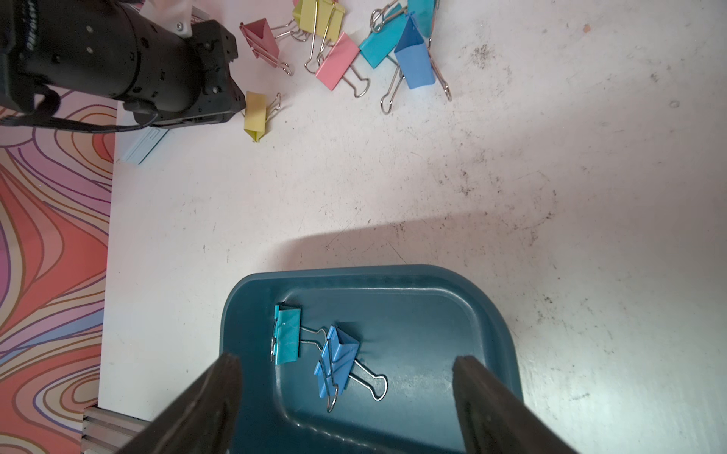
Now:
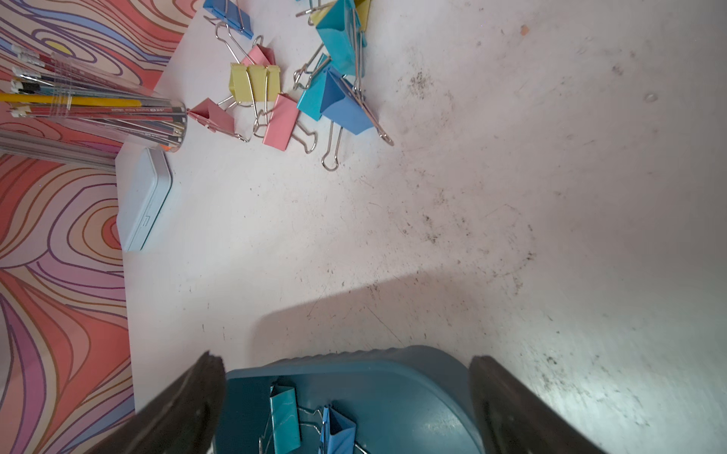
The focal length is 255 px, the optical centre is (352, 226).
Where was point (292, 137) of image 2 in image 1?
[342, 80]
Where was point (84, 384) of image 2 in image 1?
[51, 287]
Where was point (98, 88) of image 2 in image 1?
out of view
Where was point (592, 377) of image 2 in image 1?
[578, 315]
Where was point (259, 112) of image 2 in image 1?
[314, 47]
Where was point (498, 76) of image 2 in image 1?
[554, 62]
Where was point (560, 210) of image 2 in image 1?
[583, 182]
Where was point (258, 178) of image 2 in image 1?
[296, 111]
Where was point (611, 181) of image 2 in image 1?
[628, 165]
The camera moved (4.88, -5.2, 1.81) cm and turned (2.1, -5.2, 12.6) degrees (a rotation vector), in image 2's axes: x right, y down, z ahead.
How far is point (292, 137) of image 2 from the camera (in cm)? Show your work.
In image 1: (342, 80)
Lens distortion: small, but non-square pixels can throw off triangulation
Depth ≈ 28.5 cm
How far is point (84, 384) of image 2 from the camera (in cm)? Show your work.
In image 1: (51, 287)
Lens distortion: small, but non-square pixels can throw off triangulation
Depth ≈ 51.2 cm
